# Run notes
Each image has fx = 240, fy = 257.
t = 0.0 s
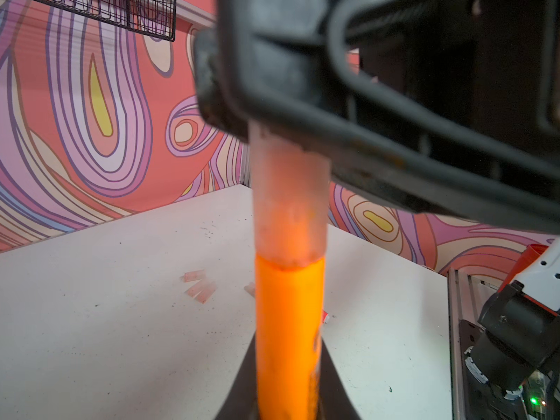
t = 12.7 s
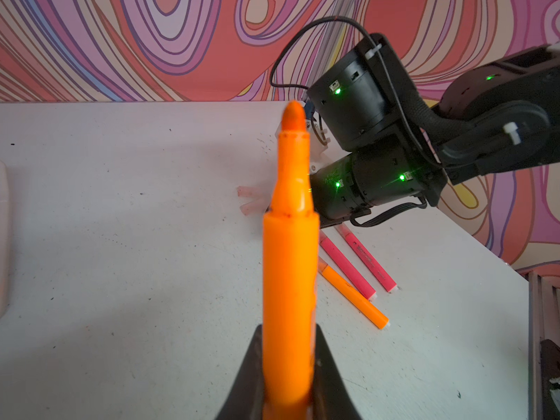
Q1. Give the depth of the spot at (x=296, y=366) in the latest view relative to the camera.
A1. 7 centimetres

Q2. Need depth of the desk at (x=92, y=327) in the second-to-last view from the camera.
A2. 33 centimetres

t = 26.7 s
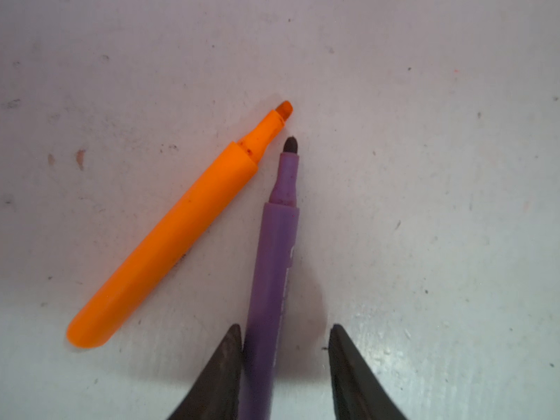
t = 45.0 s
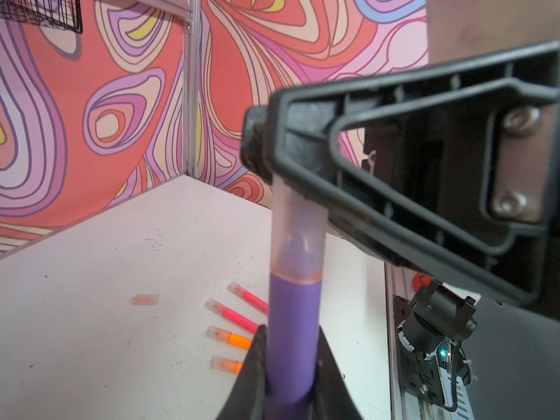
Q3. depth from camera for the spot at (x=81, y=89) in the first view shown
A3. 47 centimetres

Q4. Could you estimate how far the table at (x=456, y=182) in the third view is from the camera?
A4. 10 centimetres

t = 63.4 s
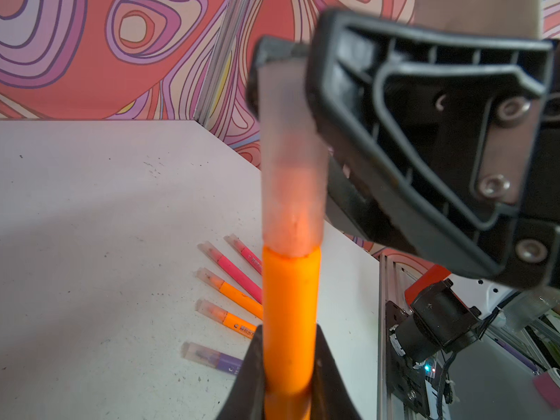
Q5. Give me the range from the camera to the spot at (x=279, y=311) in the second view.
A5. 6 centimetres

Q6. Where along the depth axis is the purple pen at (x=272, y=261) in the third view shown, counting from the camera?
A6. 9 centimetres

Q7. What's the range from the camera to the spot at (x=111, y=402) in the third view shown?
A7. 11 centimetres

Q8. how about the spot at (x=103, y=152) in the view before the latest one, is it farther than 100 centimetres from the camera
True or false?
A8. False

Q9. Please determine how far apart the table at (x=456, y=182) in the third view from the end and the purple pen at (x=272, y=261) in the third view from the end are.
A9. 9 centimetres

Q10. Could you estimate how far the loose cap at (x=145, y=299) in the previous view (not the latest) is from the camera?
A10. 43 centimetres

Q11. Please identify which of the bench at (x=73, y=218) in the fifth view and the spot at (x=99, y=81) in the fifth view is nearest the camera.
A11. The bench at (x=73, y=218) in the fifth view

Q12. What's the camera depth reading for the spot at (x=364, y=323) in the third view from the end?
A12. 10 centimetres

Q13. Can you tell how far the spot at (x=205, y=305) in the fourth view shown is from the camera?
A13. 44 centimetres

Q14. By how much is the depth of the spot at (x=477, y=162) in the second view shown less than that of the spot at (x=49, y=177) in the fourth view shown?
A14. 34 centimetres

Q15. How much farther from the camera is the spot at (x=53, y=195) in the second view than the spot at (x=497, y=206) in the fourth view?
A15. 20 centimetres

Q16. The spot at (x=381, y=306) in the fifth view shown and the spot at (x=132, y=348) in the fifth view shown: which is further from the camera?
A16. The spot at (x=381, y=306) in the fifth view shown

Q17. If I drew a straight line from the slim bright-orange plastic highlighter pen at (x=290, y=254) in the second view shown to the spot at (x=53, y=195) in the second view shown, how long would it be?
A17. 33 centimetres

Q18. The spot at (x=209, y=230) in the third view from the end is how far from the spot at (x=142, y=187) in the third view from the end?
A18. 3 centimetres

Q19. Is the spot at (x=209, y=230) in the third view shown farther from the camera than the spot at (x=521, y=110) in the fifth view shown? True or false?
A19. True

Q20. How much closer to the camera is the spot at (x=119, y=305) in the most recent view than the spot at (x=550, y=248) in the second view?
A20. 21 centimetres

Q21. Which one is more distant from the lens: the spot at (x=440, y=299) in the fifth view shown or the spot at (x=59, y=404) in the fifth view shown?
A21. The spot at (x=440, y=299) in the fifth view shown

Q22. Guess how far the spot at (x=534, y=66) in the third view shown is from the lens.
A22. 10 centimetres

